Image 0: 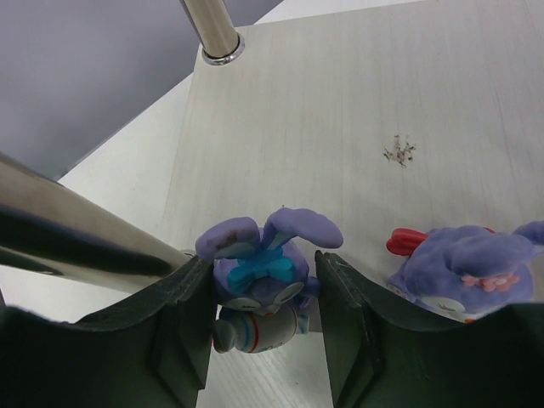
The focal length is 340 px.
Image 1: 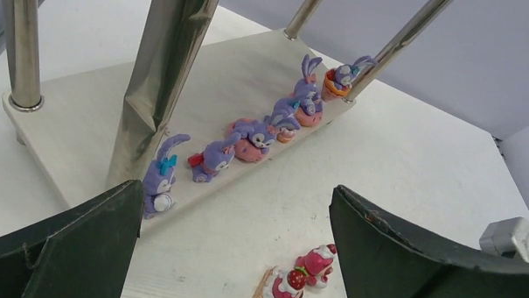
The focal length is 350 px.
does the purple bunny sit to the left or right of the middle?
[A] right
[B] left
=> B
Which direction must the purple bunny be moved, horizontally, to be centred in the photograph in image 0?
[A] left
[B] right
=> A
